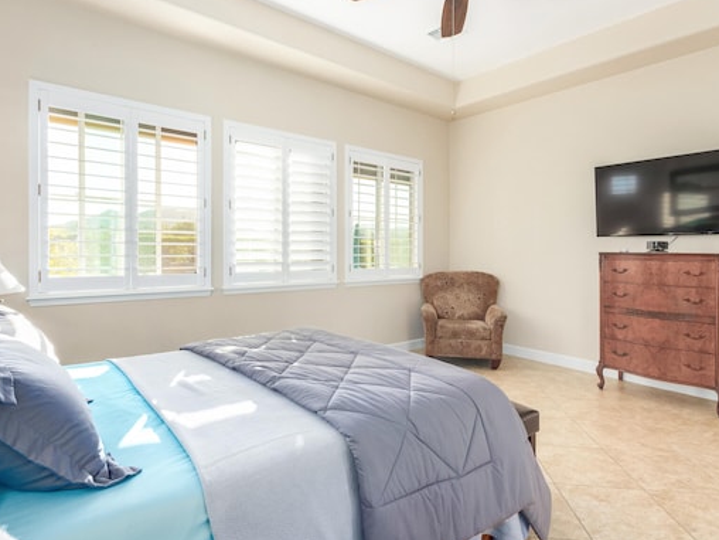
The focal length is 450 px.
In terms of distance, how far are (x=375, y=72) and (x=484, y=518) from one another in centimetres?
392

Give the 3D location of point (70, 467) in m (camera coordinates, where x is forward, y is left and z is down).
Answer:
(1.03, 0.67, 0.46)

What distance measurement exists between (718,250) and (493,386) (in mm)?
3040

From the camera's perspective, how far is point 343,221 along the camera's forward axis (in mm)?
4634

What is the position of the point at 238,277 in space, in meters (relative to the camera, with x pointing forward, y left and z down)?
(3.90, 1.05, 0.06)

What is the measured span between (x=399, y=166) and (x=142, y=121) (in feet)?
9.10

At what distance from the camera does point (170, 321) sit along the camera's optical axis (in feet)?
11.6

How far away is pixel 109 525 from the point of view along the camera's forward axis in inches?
37.7

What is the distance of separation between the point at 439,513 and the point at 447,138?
5.03 metres

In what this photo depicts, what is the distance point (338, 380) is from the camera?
1.77 m

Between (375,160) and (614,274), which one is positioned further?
(375,160)

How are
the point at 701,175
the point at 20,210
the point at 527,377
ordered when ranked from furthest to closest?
the point at 527,377
the point at 701,175
the point at 20,210

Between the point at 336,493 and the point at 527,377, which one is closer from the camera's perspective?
the point at 336,493

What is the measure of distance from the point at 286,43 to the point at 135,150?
147 centimetres

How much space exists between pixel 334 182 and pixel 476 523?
3578mm

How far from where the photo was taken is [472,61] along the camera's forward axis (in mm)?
4577

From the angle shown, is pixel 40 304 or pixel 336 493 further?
pixel 40 304

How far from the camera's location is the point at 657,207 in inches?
152

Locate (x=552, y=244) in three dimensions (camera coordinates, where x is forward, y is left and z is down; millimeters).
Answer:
(4746, -2006, -265)

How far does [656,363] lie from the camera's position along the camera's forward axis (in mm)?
3567

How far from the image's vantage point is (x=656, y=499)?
2.20 meters

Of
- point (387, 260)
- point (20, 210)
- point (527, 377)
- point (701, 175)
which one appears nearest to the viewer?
point (20, 210)

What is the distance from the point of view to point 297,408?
1553 millimetres
